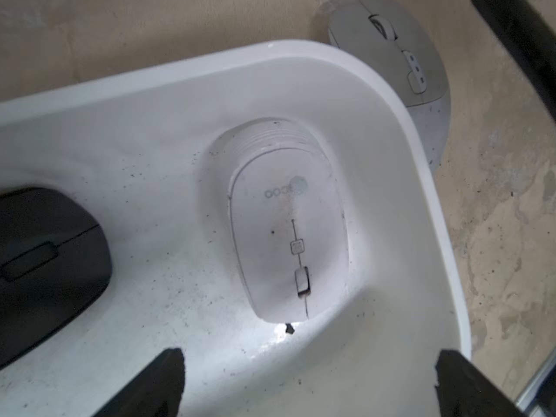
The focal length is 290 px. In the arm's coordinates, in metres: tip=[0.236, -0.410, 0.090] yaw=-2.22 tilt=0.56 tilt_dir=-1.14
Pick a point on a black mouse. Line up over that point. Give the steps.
Black mouse: at (11, 263)
Spot straight below the gripper: (287, 313)
Error right in the image ≈ -0.105 m
Error up in the image ≈ 0.029 m
Image right, in the arm's axes = (cos(yaw), sin(yaw)) = (cos(-2.22), sin(-2.22)) = (-0.605, -0.797)
Image up, in the arm's axes = (-sin(yaw), cos(yaw)) = (0.797, -0.605)
Move = error right × image right + error up × image up = -0.105 × (-0.605, -0.797) + 0.029 × (0.797, -0.605) = (0.087, 0.066) m
Goal = tip + move = (0.236, -0.410) + (0.087, 0.066) = (0.323, -0.344) m
Distance to move = √(0.087² + 0.066²) = 0.109 m
Lined up before the move (within 0.02 m)? 0.109 ≥ 0.02, so no
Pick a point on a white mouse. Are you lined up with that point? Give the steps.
White mouse: at (398, 54)
Spot straight below the gripper: (287, 313)
Error right in the image ≈ 0.053 m
Error up in the image ≈ 0.119 m
Image right, in the arm's axes = (cos(yaw), sin(yaw)) = (cos(-2.22), sin(-2.22)) = (-0.605, -0.797)
Image up, in the arm's axes = (-sin(yaw), cos(yaw)) = (0.797, -0.605)
Move = error right × image right + error up × image up = 0.053 × (-0.605, -0.797) + 0.119 × (0.797, -0.605) = (0.063, -0.114) m
Goal = tip + move = (0.236, -0.410) + (0.063, -0.114) = (0.299, -0.524) m
Distance to move = √(0.063² + (-0.114)²) = 0.130 m
Lined up (within 0.02 m)? 0.130 ≥ 0.02, so no
